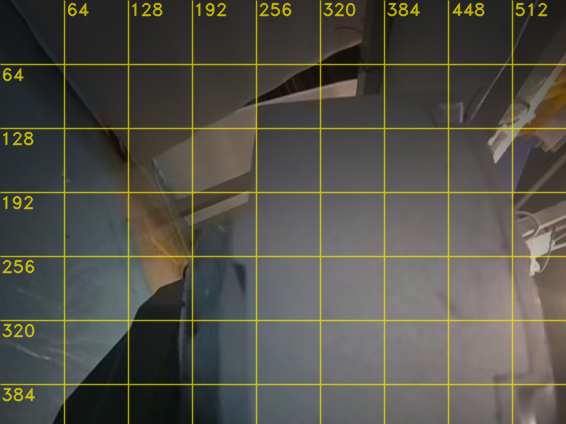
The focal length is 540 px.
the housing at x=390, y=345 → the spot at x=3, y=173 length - 384 millimetres
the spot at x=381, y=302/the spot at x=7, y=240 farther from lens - The spot at x=7, y=240
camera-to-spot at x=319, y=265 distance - 65 millimetres
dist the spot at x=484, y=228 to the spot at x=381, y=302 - 17 millimetres
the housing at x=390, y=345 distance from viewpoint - 61 millimetres
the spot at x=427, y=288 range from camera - 64 millimetres
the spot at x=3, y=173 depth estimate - 380 millimetres
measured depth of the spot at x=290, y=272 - 65 millimetres
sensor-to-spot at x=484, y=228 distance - 68 millimetres
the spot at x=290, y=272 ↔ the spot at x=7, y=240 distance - 325 millimetres
